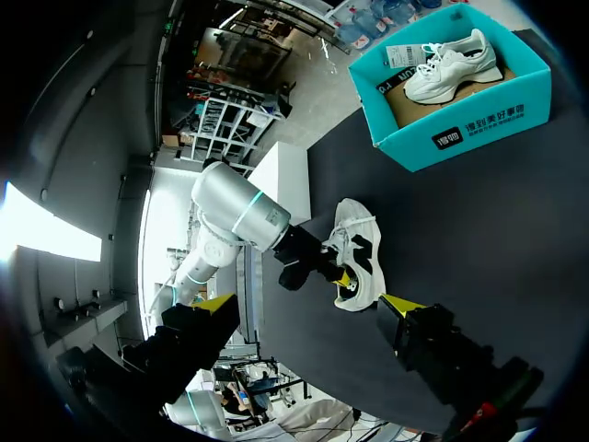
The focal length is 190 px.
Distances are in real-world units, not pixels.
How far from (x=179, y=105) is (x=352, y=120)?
10.944ft

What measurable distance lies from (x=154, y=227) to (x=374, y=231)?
4.86m

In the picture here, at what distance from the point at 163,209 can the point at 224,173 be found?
473.9 cm

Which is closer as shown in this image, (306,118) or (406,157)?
(406,157)

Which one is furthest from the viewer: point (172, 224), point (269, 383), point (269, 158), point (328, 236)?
point (172, 224)

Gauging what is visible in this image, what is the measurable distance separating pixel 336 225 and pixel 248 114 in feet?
12.03

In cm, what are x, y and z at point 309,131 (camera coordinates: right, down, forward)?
(1.5, -122.1, 226.1)

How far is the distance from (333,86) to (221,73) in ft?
6.39

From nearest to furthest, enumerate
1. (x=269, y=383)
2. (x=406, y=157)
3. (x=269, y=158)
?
(x=406, y=157), (x=269, y=158), (x=269, y=383)

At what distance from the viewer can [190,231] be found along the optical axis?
3.47 m

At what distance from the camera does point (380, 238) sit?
44.5cm

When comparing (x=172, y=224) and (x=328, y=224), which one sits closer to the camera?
(x=328, y=224)

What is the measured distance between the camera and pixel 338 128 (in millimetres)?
629

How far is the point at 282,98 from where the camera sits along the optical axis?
9.360 feet

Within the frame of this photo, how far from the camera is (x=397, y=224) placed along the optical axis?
0.42 metres

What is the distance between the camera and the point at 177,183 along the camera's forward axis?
12.933ft

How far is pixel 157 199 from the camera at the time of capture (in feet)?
11.92

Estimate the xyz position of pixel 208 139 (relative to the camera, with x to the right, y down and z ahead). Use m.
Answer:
(-2.411, -2.104, 3.874)

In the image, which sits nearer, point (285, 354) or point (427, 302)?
point (427, 302)

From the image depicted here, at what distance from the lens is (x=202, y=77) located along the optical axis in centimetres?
207.2

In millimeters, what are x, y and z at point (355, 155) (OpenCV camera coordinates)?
(144, -219, 551)

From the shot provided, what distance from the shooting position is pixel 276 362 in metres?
1.83

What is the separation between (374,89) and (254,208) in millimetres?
445
